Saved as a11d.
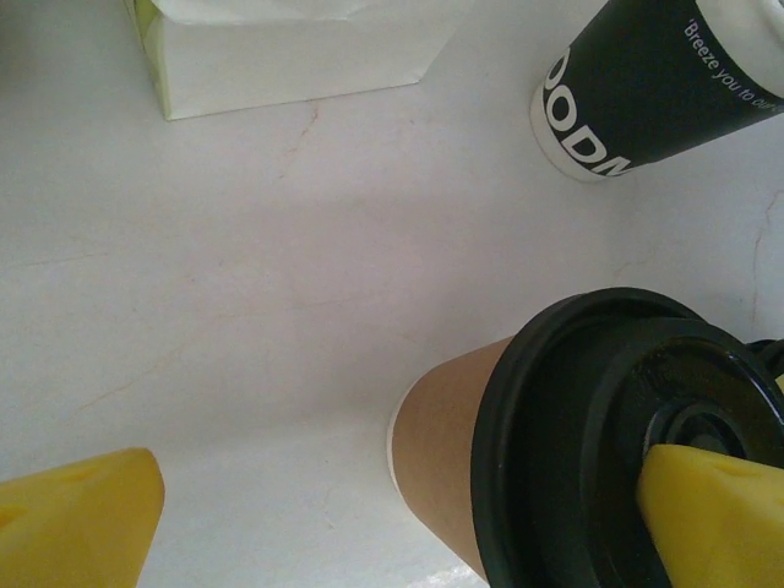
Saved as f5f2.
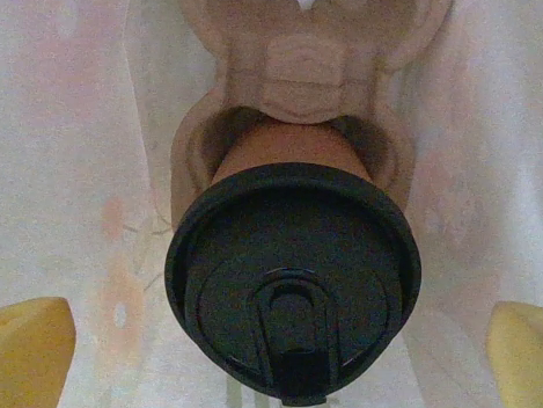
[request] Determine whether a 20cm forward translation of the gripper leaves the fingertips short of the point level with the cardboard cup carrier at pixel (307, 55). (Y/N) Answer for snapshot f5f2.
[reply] N.
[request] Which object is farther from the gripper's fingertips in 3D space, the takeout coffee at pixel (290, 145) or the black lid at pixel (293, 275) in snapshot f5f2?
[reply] The takeout coffee.
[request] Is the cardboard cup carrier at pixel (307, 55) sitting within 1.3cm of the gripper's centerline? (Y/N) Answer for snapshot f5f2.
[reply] N.
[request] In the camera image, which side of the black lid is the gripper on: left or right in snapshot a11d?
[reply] Left.
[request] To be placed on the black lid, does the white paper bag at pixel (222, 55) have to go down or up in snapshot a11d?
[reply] Down.
